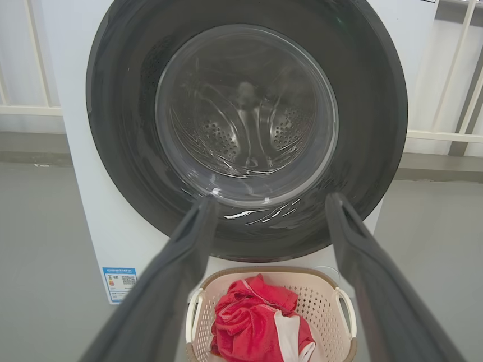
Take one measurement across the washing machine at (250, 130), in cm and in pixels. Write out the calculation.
True size: about 55.7 cm
Edges: (67, 130), (406, 130)
Apparent size = 406 - 67 = 339 px
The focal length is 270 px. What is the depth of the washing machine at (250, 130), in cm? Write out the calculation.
Depth = focal length * true size / apparent size = 270 * 55.7 / 339 = 44.4 cm
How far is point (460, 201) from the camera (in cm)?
132.6
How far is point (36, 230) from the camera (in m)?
0.754
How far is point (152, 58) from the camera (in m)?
0.391
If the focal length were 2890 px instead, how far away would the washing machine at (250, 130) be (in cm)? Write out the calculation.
Depth = focal length * true size / apparent size = 2890 * 55.7 / 339 = 474.8 cm
